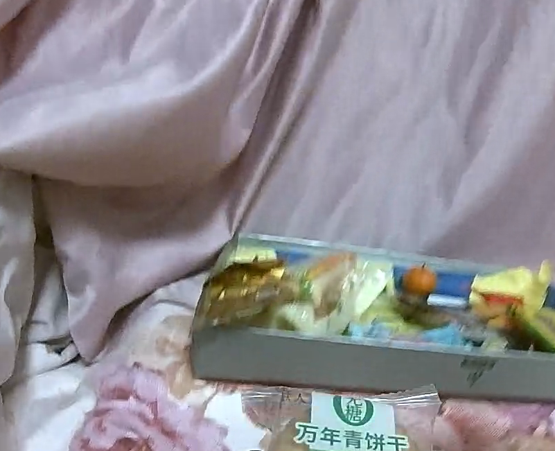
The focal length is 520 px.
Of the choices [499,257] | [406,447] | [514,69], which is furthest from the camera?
[499,257]

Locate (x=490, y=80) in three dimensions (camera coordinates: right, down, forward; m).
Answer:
(0.234, -0.177, 0.546)

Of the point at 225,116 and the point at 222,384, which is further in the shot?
the point at 225,116

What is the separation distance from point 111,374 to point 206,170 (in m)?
0.183

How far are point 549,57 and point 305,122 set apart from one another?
29.2cm

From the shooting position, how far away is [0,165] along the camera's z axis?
0.283m

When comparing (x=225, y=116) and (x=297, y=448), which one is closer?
(x=297, y=448)

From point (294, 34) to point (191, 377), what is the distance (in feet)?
1.028

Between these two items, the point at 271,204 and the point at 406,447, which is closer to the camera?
the point at 406,447

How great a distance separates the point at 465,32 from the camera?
550mm

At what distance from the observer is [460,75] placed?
21.93 inches

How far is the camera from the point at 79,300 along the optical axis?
1.258ft

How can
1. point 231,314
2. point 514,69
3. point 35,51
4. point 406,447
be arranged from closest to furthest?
point 406,447
point 231,314
point 35,51
point 514,69

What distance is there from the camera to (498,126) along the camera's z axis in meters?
0.554

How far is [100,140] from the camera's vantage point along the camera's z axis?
12.48 inches

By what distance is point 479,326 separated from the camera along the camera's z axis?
1.337 ft

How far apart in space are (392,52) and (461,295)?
11.31 inches

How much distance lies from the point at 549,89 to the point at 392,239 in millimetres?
263

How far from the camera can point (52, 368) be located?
0.368 meters

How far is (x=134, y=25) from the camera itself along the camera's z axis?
1.415 feet

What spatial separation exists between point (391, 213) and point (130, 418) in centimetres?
38.9

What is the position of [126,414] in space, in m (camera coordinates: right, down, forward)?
(-0.097, 0.113, 0.300)

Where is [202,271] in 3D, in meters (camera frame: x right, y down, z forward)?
(-0.071, 0.042, 0.486)
